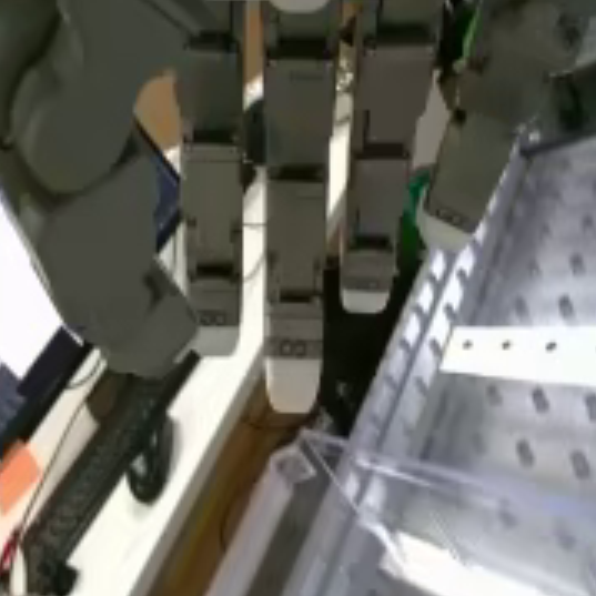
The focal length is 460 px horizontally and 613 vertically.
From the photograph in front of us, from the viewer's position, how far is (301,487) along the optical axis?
25.0 cm

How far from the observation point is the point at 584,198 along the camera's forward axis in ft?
1.01

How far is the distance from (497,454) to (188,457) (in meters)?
0.41

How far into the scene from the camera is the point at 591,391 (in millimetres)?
231

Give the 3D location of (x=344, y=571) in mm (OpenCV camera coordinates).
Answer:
(27, 119, 259)

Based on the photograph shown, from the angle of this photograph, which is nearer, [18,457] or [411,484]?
[411,484]

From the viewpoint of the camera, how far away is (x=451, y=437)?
0.888 ft

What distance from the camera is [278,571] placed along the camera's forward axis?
0.25 meters

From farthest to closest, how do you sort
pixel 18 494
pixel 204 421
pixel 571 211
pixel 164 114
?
pixel 164 114 > pixel 18 494 > pixel 204 421 > pixel 571 211

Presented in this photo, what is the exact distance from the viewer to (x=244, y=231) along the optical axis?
0.89m

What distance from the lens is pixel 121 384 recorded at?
2.732 feet

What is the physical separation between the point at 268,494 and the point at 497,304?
176 millimetres

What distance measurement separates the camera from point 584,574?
158mm

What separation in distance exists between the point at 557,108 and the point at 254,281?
0.47m

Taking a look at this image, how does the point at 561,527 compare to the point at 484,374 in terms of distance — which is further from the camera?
the point at 484,374

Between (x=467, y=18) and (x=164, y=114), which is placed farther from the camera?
(x=164, y=114)

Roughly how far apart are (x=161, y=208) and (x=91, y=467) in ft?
1.30

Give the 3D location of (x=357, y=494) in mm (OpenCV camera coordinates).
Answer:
(33, 82, 252)

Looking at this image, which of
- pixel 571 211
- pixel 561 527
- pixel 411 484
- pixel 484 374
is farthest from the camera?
pixel 571 211

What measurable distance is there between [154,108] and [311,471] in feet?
8.20

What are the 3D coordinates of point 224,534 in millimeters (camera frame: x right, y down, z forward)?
(-269, 653, 1634)

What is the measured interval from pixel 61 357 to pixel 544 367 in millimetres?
793

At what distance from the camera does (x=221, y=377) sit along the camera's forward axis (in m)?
0.63
